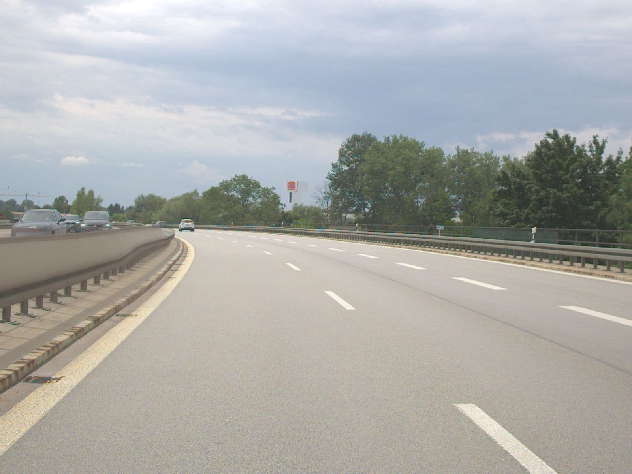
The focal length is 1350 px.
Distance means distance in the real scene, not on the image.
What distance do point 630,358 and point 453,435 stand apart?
5.76 metres

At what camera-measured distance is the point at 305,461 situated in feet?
27.0

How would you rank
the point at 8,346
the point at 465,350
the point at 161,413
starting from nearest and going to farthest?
the point at 161,413 < the point at 8,346 < the point at 465,350

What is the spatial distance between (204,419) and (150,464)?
5.85ft

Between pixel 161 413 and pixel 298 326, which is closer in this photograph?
pixel 161 413

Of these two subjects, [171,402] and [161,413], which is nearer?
[161,413]

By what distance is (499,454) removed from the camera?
28.3 feet

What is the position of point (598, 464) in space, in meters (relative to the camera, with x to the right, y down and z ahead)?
(1.71, 1.37, 8.22)

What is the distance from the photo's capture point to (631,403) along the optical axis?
35.8ft

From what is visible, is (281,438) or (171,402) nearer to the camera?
(281,438)

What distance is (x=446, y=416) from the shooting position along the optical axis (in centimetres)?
1018

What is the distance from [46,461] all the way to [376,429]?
2440 millimetres

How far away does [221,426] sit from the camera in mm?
9605

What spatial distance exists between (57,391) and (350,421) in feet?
9.72

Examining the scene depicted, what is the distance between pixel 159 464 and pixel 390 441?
1721 millimetres

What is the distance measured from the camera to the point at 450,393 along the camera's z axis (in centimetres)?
1152

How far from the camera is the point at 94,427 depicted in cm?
953

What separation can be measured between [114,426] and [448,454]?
2.54 metres

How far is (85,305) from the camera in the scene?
2040 centimetres

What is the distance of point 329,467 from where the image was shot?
805 centimetres

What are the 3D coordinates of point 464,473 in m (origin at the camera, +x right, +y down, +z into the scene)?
(0.86, 1.36, 7.87)

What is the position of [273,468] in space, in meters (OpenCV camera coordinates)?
(-0.25, 1.37, 8.04)

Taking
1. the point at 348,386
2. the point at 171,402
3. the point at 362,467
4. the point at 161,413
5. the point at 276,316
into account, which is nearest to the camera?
the point at 362,467
